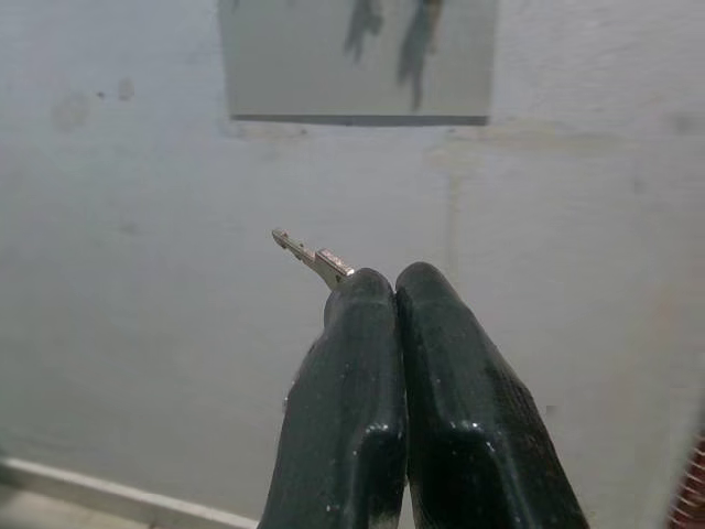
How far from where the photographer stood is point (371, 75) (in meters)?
0.46

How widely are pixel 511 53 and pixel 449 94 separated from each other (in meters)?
0.07

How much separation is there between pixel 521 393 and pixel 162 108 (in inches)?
22.94

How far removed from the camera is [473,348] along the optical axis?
0.07 m

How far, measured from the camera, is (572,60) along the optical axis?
1.364 ft

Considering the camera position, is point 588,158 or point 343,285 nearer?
point 343,285

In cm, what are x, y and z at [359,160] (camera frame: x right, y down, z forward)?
(0.6, -11.1, 50.3)

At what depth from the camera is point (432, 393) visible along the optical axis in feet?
0.20

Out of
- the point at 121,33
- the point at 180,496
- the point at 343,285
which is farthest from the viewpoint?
the point at 180,496

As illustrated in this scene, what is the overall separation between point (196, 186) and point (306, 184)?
0.15m

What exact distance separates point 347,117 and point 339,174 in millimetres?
65

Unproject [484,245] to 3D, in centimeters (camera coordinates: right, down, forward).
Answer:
(14.7, -1.6, 50.7)

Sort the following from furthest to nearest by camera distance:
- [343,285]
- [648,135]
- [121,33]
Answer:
1. [121,33]
2. [648,135]
3. [343,285]

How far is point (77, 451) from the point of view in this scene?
2.878 ft

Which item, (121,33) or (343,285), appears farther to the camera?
(121,33)

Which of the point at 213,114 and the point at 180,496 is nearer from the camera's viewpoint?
the point at 213,114

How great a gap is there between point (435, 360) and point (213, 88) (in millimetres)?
529

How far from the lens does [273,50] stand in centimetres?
47.8

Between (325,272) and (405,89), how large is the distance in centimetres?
38.3

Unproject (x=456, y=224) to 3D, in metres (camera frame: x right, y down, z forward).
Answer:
(0.115, -0.040, 0.505)

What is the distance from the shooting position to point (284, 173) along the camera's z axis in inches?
21.04

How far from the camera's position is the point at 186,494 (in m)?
0.85

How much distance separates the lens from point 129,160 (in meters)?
0.59
